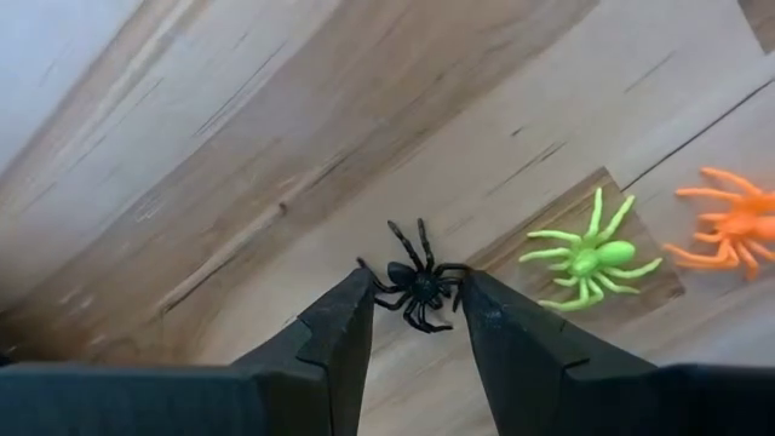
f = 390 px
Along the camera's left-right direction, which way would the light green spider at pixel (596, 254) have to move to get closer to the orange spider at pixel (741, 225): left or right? Right.
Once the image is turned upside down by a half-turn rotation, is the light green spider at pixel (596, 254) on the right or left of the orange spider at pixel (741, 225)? Right.
